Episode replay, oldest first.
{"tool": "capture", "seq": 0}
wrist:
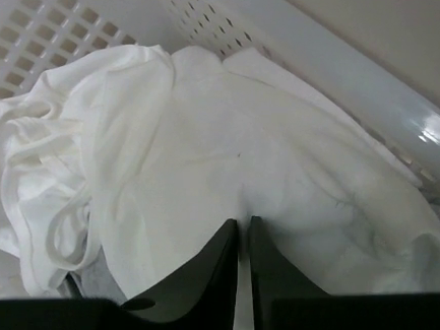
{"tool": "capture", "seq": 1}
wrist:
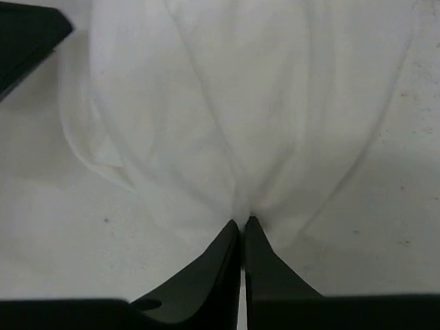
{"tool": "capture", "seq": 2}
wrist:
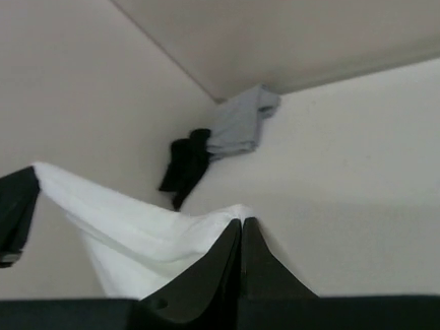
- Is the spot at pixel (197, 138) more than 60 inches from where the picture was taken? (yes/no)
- no
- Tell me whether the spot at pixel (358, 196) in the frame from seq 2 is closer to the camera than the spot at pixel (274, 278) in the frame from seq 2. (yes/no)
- no
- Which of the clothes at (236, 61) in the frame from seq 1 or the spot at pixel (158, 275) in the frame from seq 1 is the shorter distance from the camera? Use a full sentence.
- The clothes at (236, 61) in the frame from seq 1 and the spot at pixel (158, 275) in the frame from seq 1 differ in depth, and the closer of them is the clothes at (236, 61) in the frame from seq 1.
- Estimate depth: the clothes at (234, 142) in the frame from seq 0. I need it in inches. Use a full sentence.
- As far as I can tell, the clothes at (234, 142) in the frame from seq 0 is 6.3 inches from the camera.
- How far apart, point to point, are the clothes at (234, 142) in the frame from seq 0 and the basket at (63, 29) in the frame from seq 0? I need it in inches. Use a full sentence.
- A straight line from the clothes at (234, 142) in the frame from seq 0 to the basket at (63, 29) in the frame from seq 0 would be 4.8 inches long.
